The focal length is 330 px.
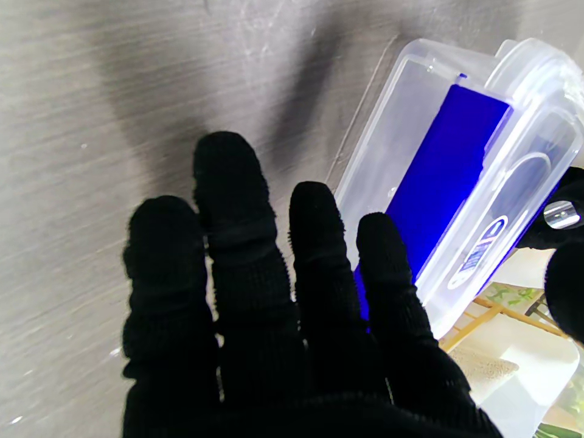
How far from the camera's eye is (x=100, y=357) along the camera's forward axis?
16.9 centimetres

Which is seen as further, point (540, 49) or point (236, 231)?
point (540, 49)

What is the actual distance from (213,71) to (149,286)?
7.6cm

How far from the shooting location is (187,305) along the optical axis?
9.2 centimetres

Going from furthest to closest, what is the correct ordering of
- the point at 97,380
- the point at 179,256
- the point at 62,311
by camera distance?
1. the point at 97,380
2. the point at 62,311
3. the point at 179,256

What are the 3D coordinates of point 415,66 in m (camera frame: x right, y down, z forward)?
(0.058, -0.072, 0.149)

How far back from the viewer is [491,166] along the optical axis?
125 mm

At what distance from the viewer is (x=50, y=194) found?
11.5cm

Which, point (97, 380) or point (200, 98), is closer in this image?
point (200, 98)

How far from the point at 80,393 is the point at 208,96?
15.8cm

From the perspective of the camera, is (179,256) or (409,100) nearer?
(179,256)

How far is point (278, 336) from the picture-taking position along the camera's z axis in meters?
0.087

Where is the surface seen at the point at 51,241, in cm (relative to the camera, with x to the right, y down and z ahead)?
(-8.2, 0.8, 12.4)

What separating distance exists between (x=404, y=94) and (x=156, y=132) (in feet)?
0.364

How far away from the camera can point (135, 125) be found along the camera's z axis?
0.116 m

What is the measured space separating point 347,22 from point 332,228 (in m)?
0.088

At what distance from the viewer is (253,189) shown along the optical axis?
0.093 m

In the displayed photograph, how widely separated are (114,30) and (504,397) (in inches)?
24.29

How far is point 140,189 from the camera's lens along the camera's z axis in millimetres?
131

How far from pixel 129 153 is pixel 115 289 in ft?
0.208

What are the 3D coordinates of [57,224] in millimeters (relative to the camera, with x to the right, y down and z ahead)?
(-79, 2, 122)

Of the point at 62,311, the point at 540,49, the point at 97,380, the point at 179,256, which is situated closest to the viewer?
the point at 179,256

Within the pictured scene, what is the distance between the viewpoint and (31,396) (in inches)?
6.30
